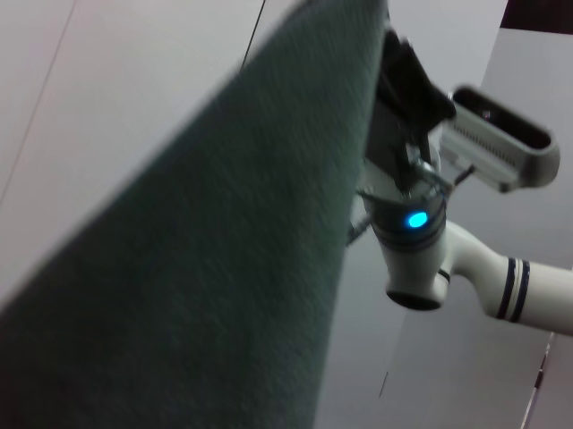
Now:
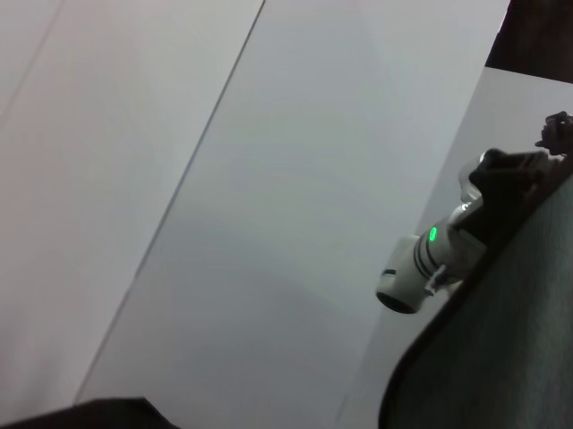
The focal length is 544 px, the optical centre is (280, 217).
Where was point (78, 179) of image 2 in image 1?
[105, 183]
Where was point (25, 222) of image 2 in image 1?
[59, 230]
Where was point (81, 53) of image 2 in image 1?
[96, 61]
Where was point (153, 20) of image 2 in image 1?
[162, 20]
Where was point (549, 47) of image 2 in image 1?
out of view
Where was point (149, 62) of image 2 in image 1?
[162, 62]
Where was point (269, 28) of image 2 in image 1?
[277, 13]
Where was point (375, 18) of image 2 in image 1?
out of view
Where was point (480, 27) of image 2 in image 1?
out of view
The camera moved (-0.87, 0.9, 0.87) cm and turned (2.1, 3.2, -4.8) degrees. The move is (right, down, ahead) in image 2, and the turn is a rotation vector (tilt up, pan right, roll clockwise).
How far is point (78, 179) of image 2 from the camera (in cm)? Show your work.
Match in image 1: (105, 183)
Lens distortion: small
Corrected for the turn = (105, 183) rotated by (-2.1, -3.2, 4.8) degrees = (74, 186)
Parallax in y = 186 - 179 = 7 px, too small to triangulate
Depth by eye: about 67.3 cm
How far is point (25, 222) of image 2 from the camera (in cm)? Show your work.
Match in image 1: (59, 230)
Lens distortion: small
Corrected for the turn = (59, 230) rotated by (-2.1, -3.2, 4.8) degrees = (21, 230)
Parallax in y = 230 - 222 = 8 px, too small to triangulate
Depth by eye: about 62.0 cm
